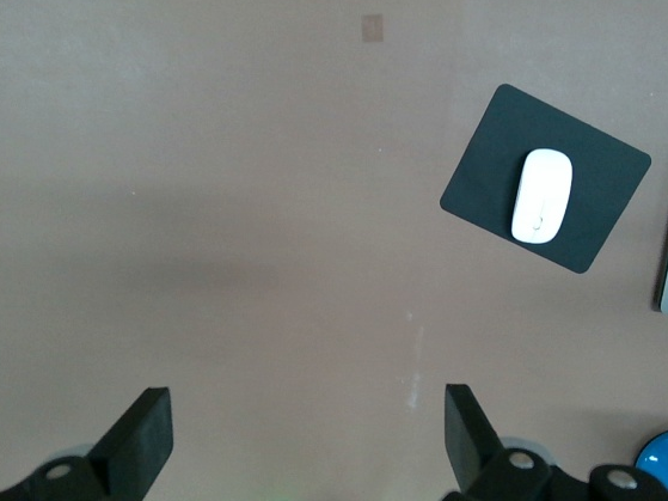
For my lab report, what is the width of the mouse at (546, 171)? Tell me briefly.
Approximately 0.059 m.
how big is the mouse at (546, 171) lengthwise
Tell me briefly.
Maybe 0.111 m.
